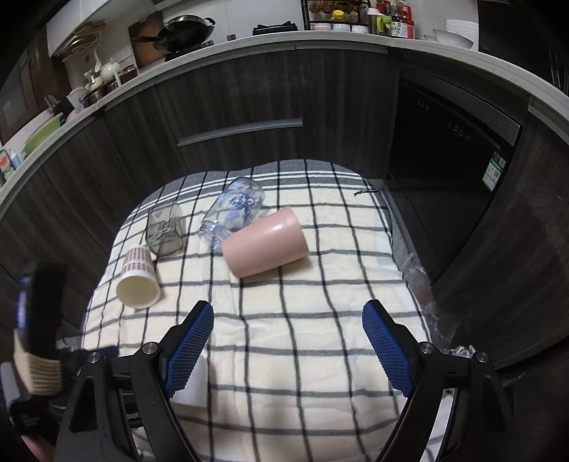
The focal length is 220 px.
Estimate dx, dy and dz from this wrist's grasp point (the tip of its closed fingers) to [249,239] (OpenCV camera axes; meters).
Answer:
(-0.050, -0.043, 0.152)

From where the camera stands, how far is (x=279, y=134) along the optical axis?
0.874 m

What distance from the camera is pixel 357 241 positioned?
13.20 inches

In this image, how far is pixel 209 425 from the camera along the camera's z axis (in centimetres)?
18.5

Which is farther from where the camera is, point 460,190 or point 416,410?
point 460,190

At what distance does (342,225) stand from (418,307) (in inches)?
7.16

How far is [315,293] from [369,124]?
0.844 meters

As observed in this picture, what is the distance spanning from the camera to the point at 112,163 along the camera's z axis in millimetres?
822

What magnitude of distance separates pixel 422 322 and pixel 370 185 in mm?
290

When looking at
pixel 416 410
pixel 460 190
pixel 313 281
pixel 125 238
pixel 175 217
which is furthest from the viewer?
pixel 460 190

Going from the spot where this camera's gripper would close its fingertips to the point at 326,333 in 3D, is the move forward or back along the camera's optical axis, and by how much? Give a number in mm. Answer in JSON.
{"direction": "forward", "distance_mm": 122}

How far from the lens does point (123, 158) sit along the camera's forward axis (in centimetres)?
88.8

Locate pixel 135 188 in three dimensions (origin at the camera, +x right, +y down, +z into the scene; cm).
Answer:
(-90.0, -33.4, 104.2)

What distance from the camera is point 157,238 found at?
32.7cm

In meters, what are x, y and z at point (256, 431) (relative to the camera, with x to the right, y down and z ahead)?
(-0.035, 0.212, 0.180)

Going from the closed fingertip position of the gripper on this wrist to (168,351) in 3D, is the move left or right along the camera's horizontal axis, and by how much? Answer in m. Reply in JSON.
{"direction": "left", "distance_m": 0.048}

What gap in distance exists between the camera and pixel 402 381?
6.3cm

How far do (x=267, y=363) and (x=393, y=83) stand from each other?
995 millimetres

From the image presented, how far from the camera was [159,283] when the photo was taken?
325 mm

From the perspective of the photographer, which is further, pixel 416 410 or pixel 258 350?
pixel 258 350

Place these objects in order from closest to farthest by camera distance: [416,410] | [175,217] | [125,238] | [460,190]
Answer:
[416,410] < [175,217] < [125,238] < [460,190]

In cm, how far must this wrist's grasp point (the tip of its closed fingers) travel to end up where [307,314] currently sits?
15.4

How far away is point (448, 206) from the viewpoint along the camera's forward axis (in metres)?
0.518

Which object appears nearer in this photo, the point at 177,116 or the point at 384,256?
the point at 384,256

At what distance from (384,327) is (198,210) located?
42.4 cm

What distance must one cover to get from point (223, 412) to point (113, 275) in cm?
34.4

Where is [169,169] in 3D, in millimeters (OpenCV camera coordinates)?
(-620, -394, 988)
